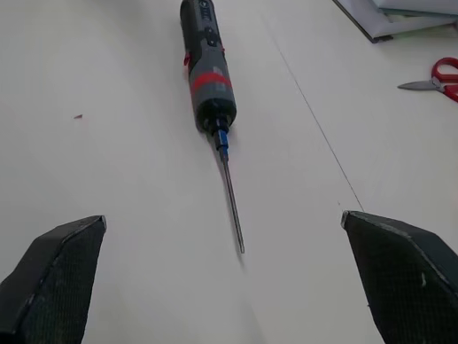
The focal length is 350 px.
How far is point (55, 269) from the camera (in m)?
0.07
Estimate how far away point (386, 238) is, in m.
0.08
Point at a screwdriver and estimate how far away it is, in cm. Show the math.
Location: (205, 60)
Opposite edges: (197, 126), (233, 119)
Size in the image = sqrt((233 - 197)^2 + (126 - 119)^2) = 37 px
Real size: about 2.9 cm
Distance = focal length * real size / size in the image = 350 * 2.9 / 37 = 27.4 cm
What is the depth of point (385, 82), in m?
0.42
